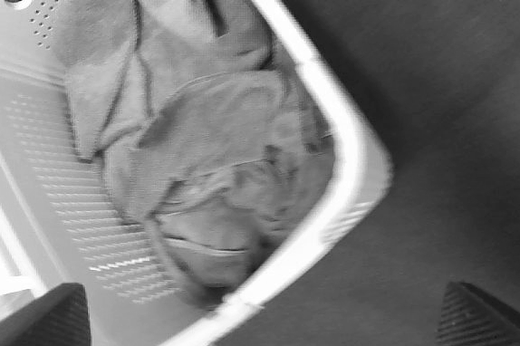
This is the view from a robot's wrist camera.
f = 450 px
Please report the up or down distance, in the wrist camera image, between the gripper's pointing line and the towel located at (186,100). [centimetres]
up 1.1 cm
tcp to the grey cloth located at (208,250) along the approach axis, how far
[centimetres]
approximately 27.0 cm
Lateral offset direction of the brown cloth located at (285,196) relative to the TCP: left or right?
right
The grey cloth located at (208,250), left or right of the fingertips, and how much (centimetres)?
left 4.9 cm
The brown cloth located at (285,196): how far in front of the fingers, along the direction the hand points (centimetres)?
approximately 26.8 cm
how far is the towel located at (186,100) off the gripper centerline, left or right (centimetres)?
left 6.7 cm
